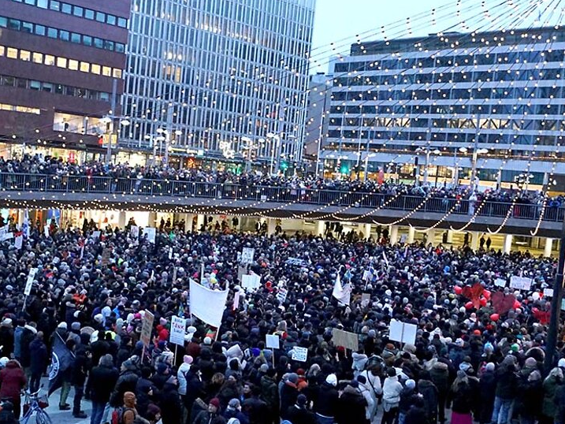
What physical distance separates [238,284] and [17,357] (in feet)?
35.3

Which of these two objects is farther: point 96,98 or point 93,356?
point 96,98

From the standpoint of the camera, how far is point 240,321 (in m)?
18.5

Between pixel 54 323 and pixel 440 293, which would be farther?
pixel 440 293

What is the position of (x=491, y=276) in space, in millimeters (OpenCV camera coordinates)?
(7511, 2316, 30726)

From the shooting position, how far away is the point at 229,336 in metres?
16.6

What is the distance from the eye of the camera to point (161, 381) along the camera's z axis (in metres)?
12.9

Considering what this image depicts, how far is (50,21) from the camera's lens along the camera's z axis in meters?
73.2

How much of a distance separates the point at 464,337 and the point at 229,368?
687cm

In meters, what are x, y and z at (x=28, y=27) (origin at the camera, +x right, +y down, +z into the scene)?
(-21.67, -15.70, 72.13)

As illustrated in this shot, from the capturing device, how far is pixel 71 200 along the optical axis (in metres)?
41.7

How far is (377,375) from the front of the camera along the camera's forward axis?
14586 millimetres

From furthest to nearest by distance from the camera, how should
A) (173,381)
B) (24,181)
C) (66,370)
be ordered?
(24,181) → (66,370) → (173,381)

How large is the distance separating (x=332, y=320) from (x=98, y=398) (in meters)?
7.80

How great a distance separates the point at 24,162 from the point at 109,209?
212 inches

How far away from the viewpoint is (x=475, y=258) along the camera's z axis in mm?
36425

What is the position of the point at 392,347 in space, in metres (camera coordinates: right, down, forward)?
(2.13, 2.64, 16.52)

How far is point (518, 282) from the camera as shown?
2594cm

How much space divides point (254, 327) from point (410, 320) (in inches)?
167

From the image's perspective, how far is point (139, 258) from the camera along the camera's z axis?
29.9 meters

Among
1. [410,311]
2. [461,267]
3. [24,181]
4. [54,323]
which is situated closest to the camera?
[54,323]

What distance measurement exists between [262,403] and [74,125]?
218 feet
